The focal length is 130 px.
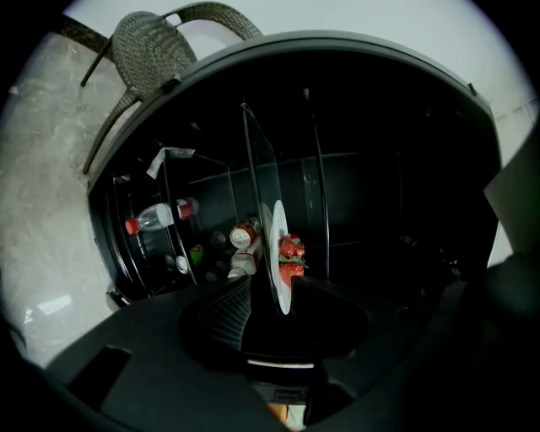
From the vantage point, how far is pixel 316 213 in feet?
1.18

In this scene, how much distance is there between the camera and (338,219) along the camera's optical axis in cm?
35.1

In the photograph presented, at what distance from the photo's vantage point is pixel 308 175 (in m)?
0.34

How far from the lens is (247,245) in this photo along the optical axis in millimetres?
317

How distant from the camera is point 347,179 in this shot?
1.076ft

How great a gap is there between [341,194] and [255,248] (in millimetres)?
287

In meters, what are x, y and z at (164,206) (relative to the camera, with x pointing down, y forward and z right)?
(-0.024, 0.287, -0.290)

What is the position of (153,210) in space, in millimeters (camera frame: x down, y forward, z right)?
(-13, 272, -317)

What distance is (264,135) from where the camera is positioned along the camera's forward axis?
19.7cm

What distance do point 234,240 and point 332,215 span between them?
28.0 cm

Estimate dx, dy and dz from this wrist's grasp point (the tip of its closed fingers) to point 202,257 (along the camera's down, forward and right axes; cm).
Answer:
(8.2, 25.6, -22.7)

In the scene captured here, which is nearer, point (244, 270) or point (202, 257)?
point (244, 270)

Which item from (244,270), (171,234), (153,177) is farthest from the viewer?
(171,234)

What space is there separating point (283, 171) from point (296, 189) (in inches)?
2.49

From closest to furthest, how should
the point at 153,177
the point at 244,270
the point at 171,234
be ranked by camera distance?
the point at 153,177
the point at 244,270
the point at 171,234

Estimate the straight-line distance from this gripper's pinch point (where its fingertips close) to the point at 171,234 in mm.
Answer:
390

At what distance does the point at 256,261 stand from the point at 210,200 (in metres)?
0.25

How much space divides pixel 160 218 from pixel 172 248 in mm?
111

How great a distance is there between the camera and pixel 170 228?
334mm

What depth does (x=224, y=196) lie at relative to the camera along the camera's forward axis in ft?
1.28

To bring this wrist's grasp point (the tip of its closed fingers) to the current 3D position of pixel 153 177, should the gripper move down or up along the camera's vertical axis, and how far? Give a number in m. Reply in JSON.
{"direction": "up", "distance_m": 0.124}

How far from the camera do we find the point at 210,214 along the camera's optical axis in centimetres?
40.8

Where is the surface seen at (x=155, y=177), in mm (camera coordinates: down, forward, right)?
(-72, 188, -218)

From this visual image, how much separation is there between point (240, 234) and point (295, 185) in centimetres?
20.2
